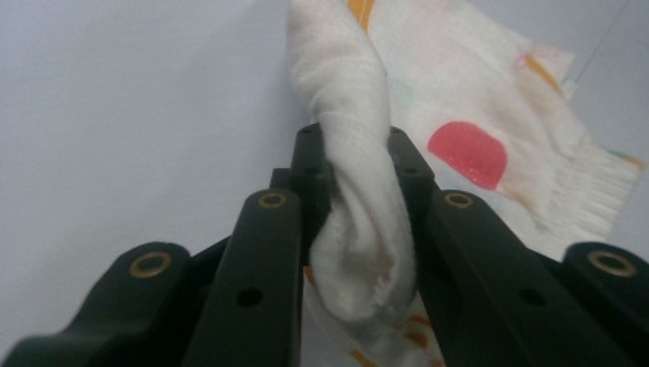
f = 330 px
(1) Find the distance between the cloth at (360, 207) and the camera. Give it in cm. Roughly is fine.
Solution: Roughly 9 centimeters from the viewpoint.
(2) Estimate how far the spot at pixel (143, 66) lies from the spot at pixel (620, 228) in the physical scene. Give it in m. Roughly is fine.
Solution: Straight line: 0.21 meters.
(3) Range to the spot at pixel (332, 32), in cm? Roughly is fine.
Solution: Roughly 11 centimeters.
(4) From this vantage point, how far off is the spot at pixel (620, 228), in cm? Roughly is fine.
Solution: Maybe 14 centimeters.
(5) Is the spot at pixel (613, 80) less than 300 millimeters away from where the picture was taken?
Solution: yes
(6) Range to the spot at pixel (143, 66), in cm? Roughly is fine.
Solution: I'd estimate 12 centimeters.
